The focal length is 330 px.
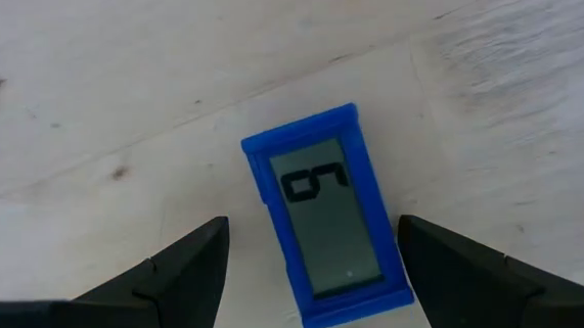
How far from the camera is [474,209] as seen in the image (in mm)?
112

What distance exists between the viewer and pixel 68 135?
0.112 meters

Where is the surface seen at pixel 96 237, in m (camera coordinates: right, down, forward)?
(-0.070, 0.026, 0.115)

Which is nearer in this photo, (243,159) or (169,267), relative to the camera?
(169,267)

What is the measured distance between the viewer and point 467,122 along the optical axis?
0.359 ft

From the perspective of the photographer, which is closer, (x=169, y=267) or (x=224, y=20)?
(x=169, y=267)

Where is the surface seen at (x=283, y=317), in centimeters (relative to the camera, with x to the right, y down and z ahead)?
(-0.3, 5.4, 11.6)

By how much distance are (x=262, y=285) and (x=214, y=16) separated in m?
0.093

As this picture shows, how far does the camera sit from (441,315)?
8.3cm

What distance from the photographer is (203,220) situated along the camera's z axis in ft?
0.374

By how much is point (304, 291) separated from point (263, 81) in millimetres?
69

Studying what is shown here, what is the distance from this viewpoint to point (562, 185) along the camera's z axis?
0.111 meters

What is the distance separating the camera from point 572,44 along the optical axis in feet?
0.350

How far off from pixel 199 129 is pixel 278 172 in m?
0.032

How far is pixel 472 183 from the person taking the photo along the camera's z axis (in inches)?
4.37

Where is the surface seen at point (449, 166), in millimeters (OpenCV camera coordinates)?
(52, 1, 111)

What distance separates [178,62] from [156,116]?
0.064ft

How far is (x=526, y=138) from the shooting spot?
0.359 feet

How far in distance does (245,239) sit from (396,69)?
7.6cm
